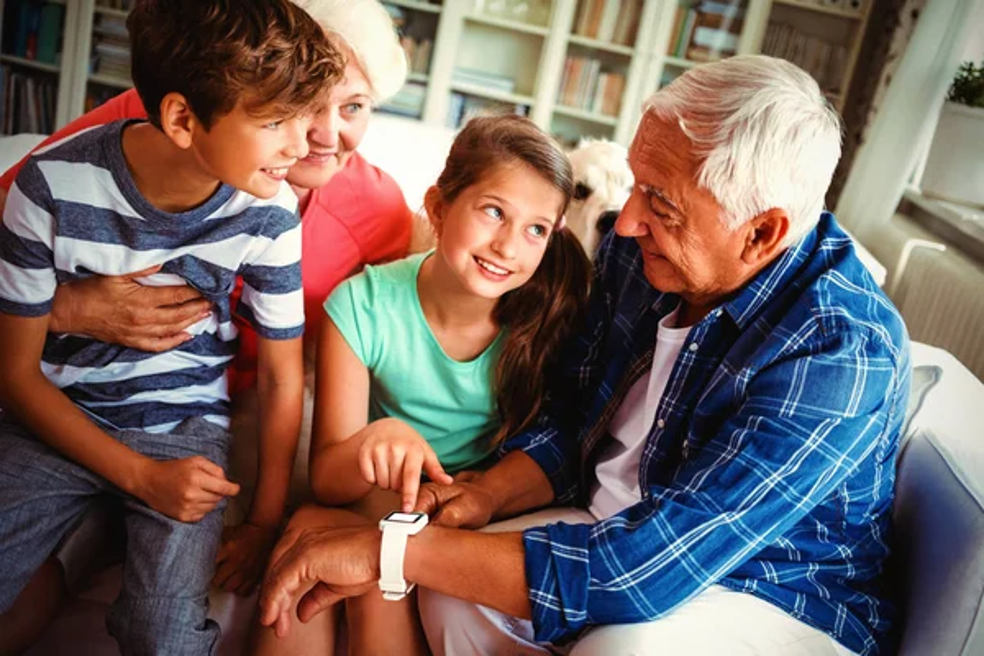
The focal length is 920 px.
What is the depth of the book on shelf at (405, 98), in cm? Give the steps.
Edges: (379, 106), (421, 115)
Real size ≈ 21.8 cm
Apparent size = √((421 − 379)² + (115 − 106)²) = 43 px
Depth = focal length × real size / apparent size = 920 × 21.8 / 43 = 466.4 cm
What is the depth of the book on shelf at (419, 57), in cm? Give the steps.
Edges: (414, 37), (414, 73)
Real size ≈ 18.6 cm
Apparent size = 73 − 37 = 36 px
Depth = focal length × real size / apparent size = 920 × 18.6 / 36 = 475.3 cm
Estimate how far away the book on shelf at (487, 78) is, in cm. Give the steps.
Edges: (452, 73), (515, 86)
Real size ≈ 32.3 cm
Apparent size = √((515 − 452)² + (86 − 73)²) = 64 px
Depth = focal length × real size / apparent size = 920 × 32.3 / 64 = 464.3 cm
